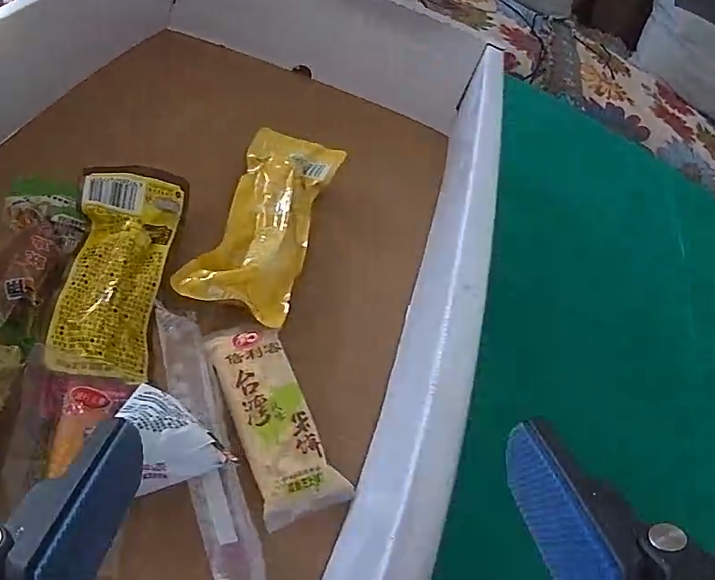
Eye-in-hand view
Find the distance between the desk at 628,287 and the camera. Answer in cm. 43.5 centimeters or so.
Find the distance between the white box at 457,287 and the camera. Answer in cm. 22.4 centimeters or so.
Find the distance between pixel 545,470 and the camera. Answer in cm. 9.3 centimeters or so.
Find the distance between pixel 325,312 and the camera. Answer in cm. 31.7 centimeters or so.
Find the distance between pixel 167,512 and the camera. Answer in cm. 21.7 centimeters or so.
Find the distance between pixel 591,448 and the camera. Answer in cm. 31.4 centimeters or so.
